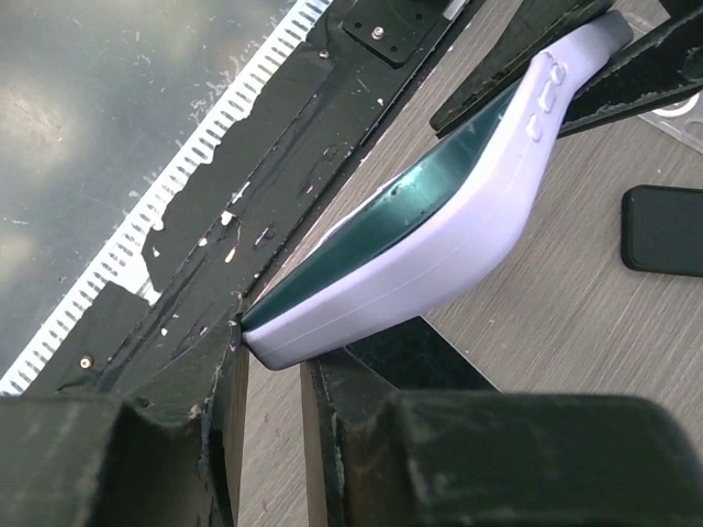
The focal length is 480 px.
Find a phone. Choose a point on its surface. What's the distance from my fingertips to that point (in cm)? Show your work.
Where the fingertips would meet: at (275, 319), depth ≈ 14.9 cm
Phone: at (684, 224), depth ≈ 40.4 cm
Ahead = object depth - fingertip depth = 40.4 - 14.9 = 25.5 cm
Right of the fingertips ≈ 34.7 cm
Down from the fingertips ≈ -5.2 cm
Distance = √(ahead² + right² + down²) = √(25.5² + 34.7² + (-5.2)²) = 43.4 cm
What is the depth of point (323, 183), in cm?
42.9
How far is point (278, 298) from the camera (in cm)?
10.5
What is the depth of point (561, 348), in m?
0.41
